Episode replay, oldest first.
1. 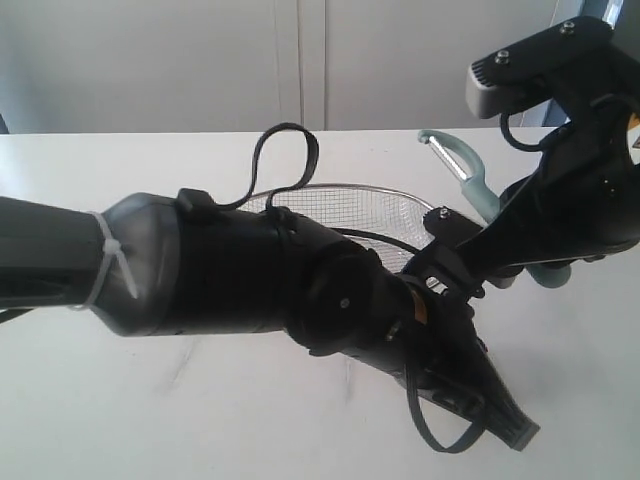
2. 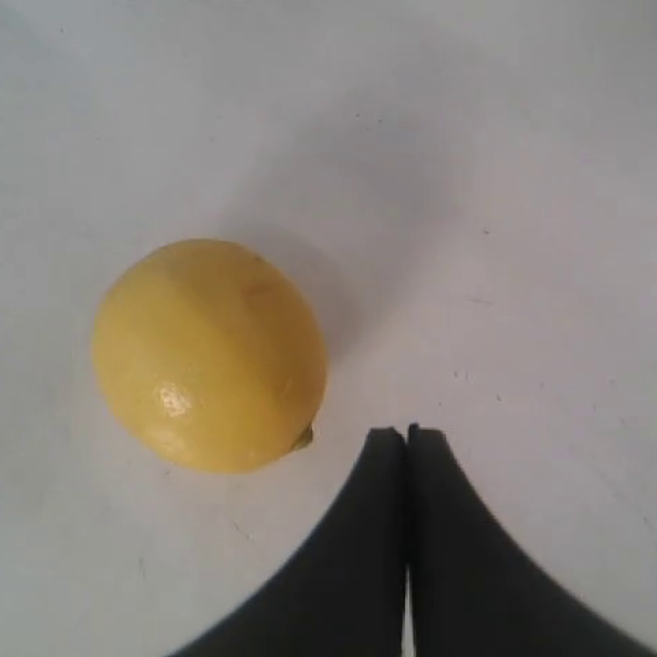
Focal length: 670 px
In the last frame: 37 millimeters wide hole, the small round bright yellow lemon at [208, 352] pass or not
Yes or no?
No

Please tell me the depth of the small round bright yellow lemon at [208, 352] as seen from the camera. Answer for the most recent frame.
161 millimeters

